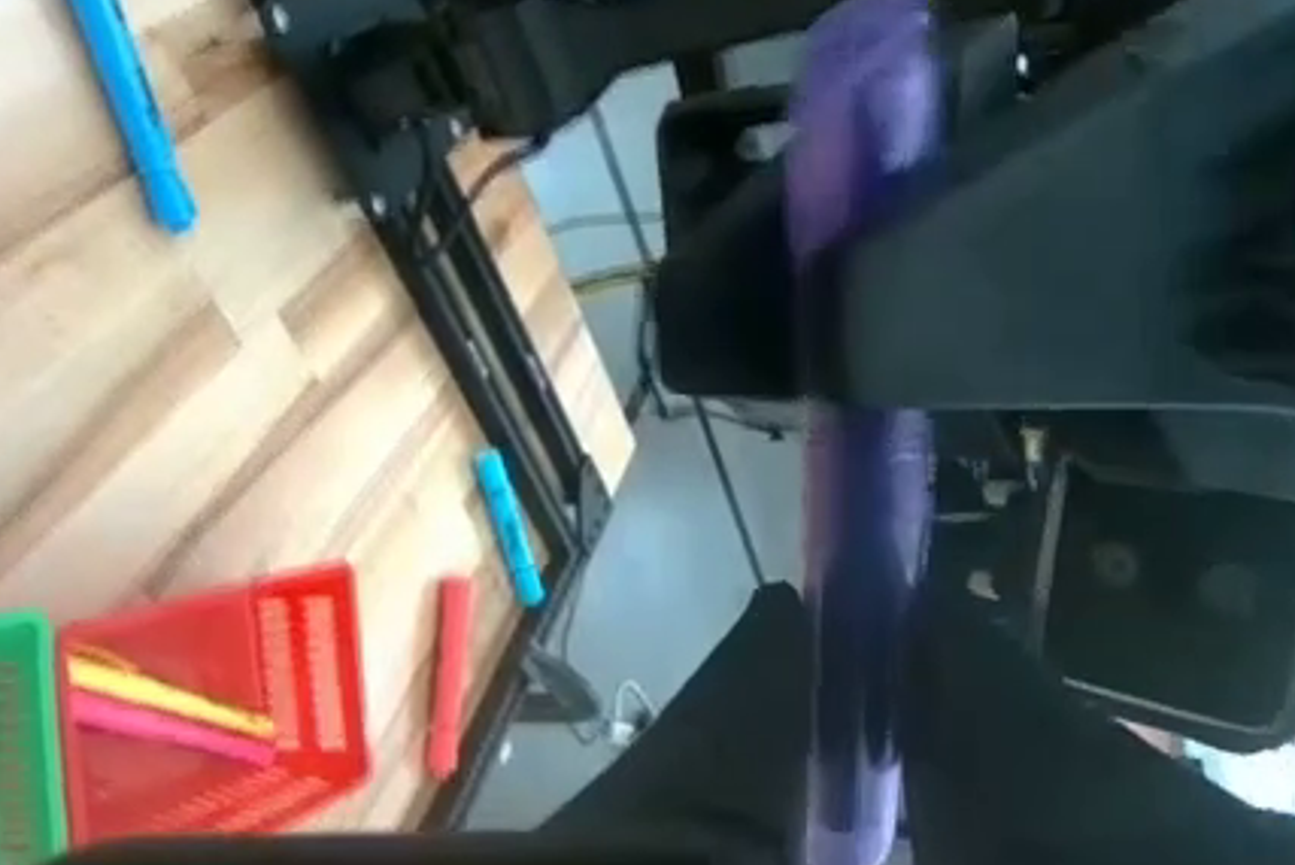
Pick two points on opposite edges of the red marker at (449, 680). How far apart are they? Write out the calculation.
Actual size ≈ 12.7 cm
Opposite edges: (442, 778), (457, 578)
Size in the image = sqrt((457 - 442)^2 + (778 - 578)^2) = 201 px
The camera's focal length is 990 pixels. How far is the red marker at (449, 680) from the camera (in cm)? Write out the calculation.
Distance from the camera = focal length * actual size / size in the image = 990 * 12.7 / 201 = 62.6 cm
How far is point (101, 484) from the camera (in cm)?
42.5
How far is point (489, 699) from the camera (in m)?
0.68
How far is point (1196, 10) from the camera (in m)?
0.10
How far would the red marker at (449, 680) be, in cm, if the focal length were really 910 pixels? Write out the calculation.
Distance from the camera = focal length * actual size / size in the image = 910 * 12.7 / 201 = 57.5 cm
